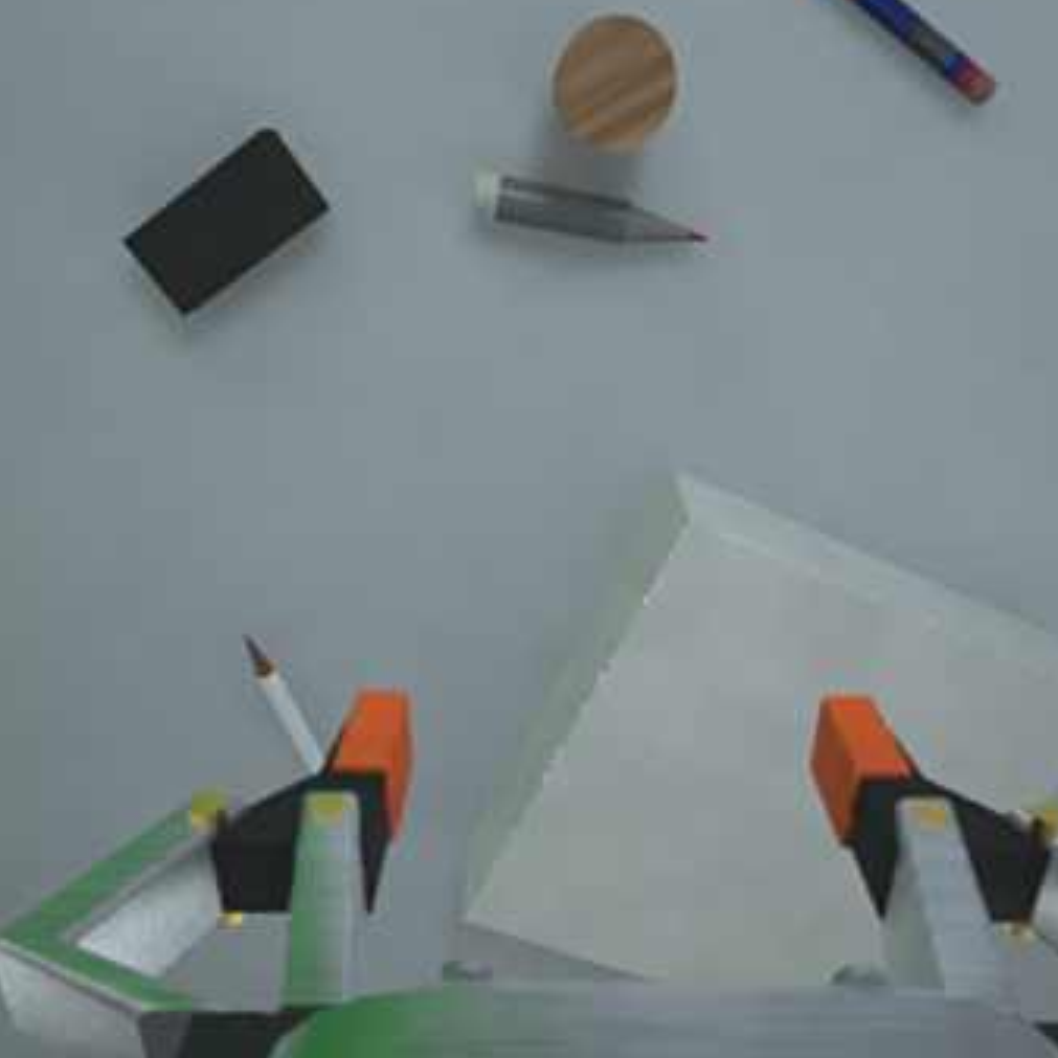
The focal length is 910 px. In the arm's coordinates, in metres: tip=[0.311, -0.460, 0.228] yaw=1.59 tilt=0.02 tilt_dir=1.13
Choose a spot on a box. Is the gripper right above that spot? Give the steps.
Box: pixel (227, 221)
Going straight down, the gripper lands at: (565, 327)
Error right in the picture ≈ -0.136 m
Error up in the picture ≈ 0.046 m
Picture right, in the arm's axes = (cos(yaw), sin(yaw)) = (cos(1.59), sin(1.59)) = (-0.019, 1.000)
Picture up, in the arm's axes = (-sin(yaw), cos(yaw)) = (-1.000, -0.019)
Move = error right * picture right + error up * picture up = -0.136 * (-0.019, 1.000) + 0.046 * (-1.000, -0.019) = (-0.043, -0.137) m
Target = tip + move = (0.311, -0.460) + (-0.043, -0.137) = (0.268, -0.597) m
Distance to move = sqrt((-0.043)^2 + (-0.137)^2) = 0.144 m
Lined up (within 0.02 m)? 0.144 >= 0.02, so no
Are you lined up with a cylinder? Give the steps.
Cylinder: pixel (616, 83)
Going straight down, the gripper lands at: (565, 327)
Error right in the picture ≈ 0.015 m
Error up in the picture ≈ 0.095 m
Picture right, in the arm's axes = (cos(yaw), sin(yaw)) = (cos(1.59), sin(1.59)) = (-0.019, 1.000)
Picture up, in the arm's axes = (-sin(yaw), cos(yaw)) = (-1.000, -0.019)
Move = error right * picture right + error up * picture up = 0.015 * (-0.019, 1.000) + 0.095 * (-1.000, -0.019) = (-0.095, 0.013) m
Target = tip + move = (0.311, -0.460) + (-0.095, 0.013) = (0.216, -0.447) m
Distance to move = sqrt((-0.095)^2 + 0.013^2) = 0.096 m
Lined up (within 0.02 m)? 0.096 >= 0.02, so no
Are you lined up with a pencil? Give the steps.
Pencil: pixel (908, 26)
Going straight down, the gripper lands at: (565, 327)
Error right in the picture ≈ 0.127 m
Error up in the picture ≈ 0.115 m
Picture right, in the arm's axes = (cos(yaw), sin(yaw)) = (cos(1.59), sin(1.59)) = (-0.019, 1.000)
Picture up, in the arm's axes = (-sin(yaw), cos(yaw)) = (-1.000, -0.019)
Move = error right * picture right + error up * picture up = 0.127 * (-0.019, 1.000) + 0.115 * (-1.000, -0.019) = (-0.117, 0.125) m
Target = tip + move = (0.311, -0.460) + (-0.117, 0.125) = (0.194, -0.335) m
Distance to move = sqrt((-0.117)^2 + 0.125^2) = 0.171 m
Lined up (within 0.02 m)? 0.171 >= 0.02, so no
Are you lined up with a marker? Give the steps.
Marker: pixel (569, 211)
Going straight down, the gripper lands at: (565, 327)
Error right in the picture ≈ 0.001 m
Error up in the picture ≈ 0.049 m
Picture right, in the arm's axes = (cos(yaw), sin(yaw)) = (cos(1.59), sin(1.59)) = (-0.019, 1.000)
Picture up, in the arm's axes = (-sin(yaw), cos(yaw)) = (-1.000, -0.019)
Move = error right * picture right + error up * picture up = 0.001 * (-0.019, 1.000) + 0.049 * (-1.000, -0.019) = (-0.049, 0.000) m
Target = tip + move = (0.311, -0.460) + (-0.049, 0.000) = (0.262, -0.460) m
Distance to move = sqrt((-0.049)^2 + 0.000^2) = 0.049 m
Lined up (within 0.02 m)? 0.049 >= 0.02, so no
